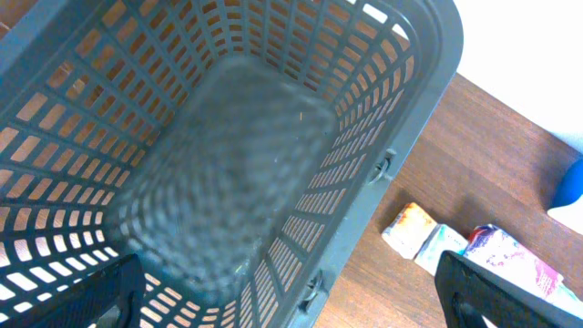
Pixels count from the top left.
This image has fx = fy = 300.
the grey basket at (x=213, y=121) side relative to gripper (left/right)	left
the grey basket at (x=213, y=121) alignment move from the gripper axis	12.5 cm left; 7.4 cm down
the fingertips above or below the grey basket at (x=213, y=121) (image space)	below
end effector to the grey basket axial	38.2 cm
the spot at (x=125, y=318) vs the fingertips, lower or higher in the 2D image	lower
